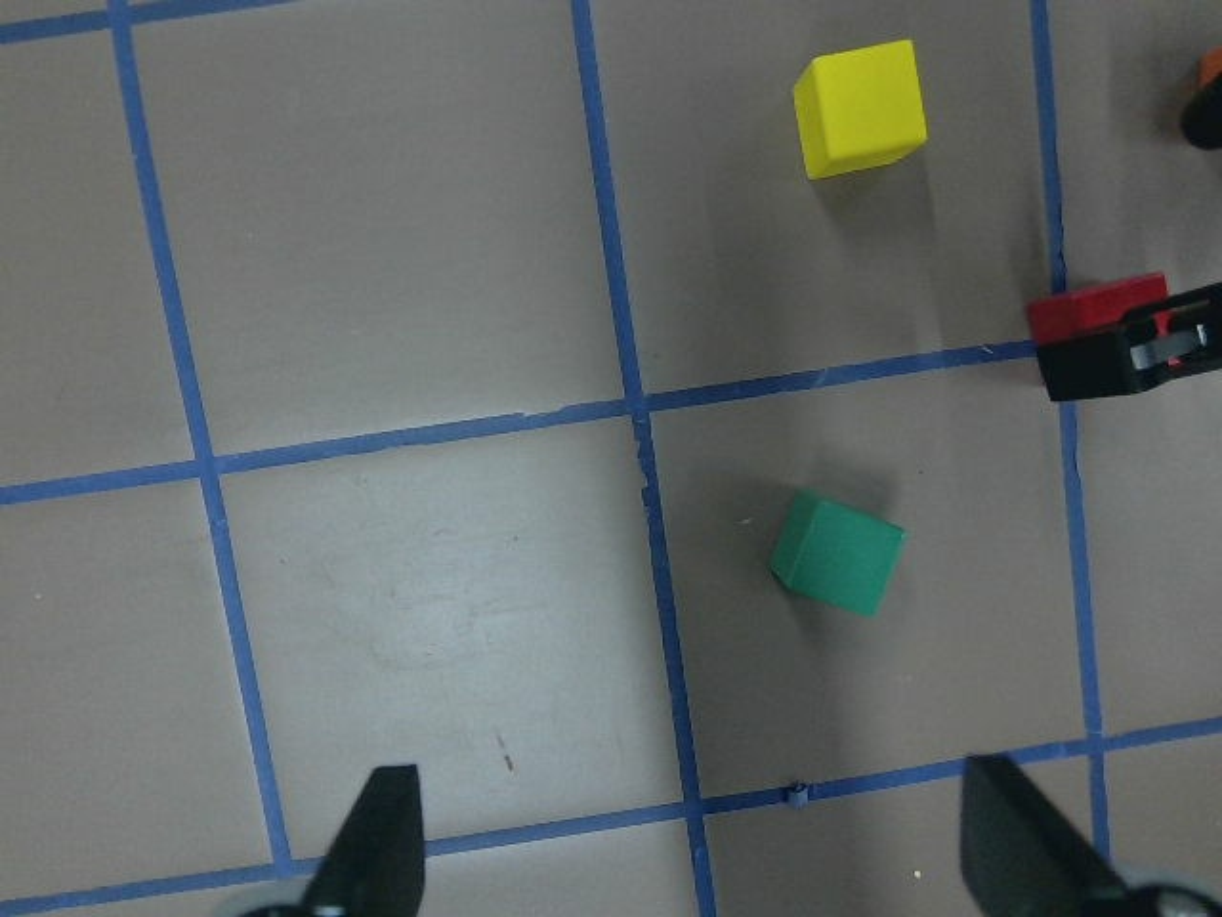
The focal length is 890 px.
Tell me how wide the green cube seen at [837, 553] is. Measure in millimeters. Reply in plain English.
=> It measures about 58 millimetres.
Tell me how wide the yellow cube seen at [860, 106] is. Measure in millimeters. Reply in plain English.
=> It measures about 59 millimetres.
